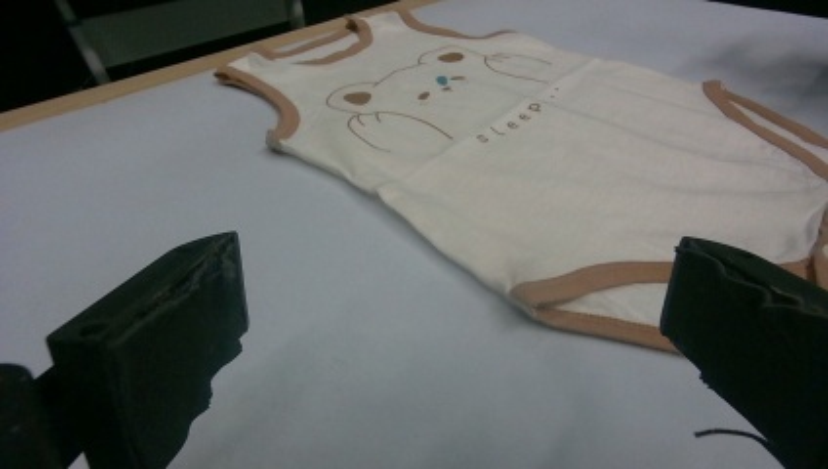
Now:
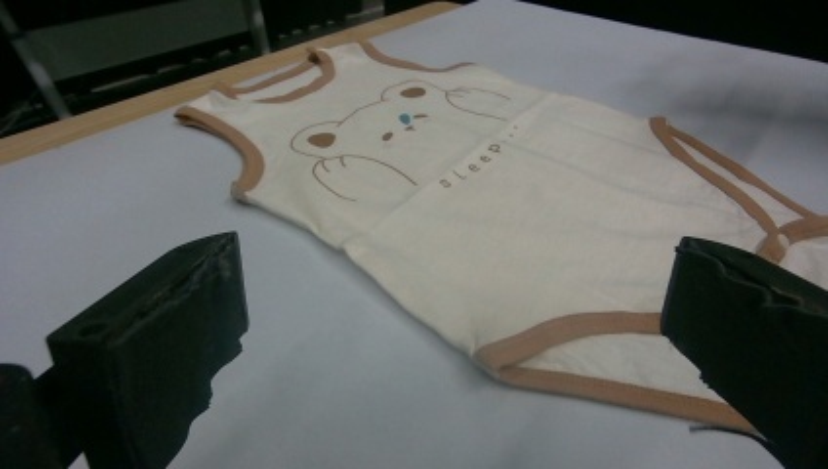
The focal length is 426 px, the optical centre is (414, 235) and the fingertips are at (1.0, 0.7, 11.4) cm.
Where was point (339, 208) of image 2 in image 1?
[374, 157]
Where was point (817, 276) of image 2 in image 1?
out of view
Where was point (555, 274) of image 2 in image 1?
[598, 224]
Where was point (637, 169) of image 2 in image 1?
[689, 129]
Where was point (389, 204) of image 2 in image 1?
[424, 155]
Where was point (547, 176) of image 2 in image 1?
[590, 134]
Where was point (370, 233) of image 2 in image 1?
[404, 180]
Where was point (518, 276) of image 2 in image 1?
[558, 224]
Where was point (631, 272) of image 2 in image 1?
[681, 225]
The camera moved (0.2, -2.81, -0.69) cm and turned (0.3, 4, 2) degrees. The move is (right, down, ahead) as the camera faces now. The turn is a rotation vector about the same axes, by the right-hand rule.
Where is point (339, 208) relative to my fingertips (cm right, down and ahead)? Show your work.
In image 1: (374, 157)
Lens distortion: small
Without the rotation = (374, 157) rotated by (-0.3, -4, -2) degrees = (341, 161)
Parallax in y = 161 - 208 = -47 px
Pixels from centre = 161 - 235 = -74 px
Depth = (focal length · move down - pixels from centre · move ahead) / parallax = (426 · (-2.81) - (-74) · (-0.69)) / (-47) = (-1197.06 - 51.06) / (-47) = -1248.12 / (-47) = 26.6 cm
Right of the camera = (x - centre x) · depth / focal length = (339 - 414) · 26.6 / 426 = -4.7 cm
Down from the camera = (y - centre y) · depth / focal length = (208 - 235) · 26.6 / 426 = -1.7 cm
Offset = (right, down, depth) - fingertips = (-4.7, -1.7, 26.6) - (1.0, 0.7, 11.4) = (-5.7, -2.4, 15.2) cm
If I closed now, would that point be between the fingertips? no
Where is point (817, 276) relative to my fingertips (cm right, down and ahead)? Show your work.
In image 1: out of view, so can't triangulate
Estimated depth ≈ 22.2 cm
Right of the camera ≈ 21.2 cm
Down from the camera ≈ 2.2 cm
Offset = (right, down, depth) - fingertips = (21.2, 2.2, 22.2) - (1.0, 0.7, 11.4) = (20.2, 1.5, 10.8) cm
If I closed now, would that point be between the fingertips? no
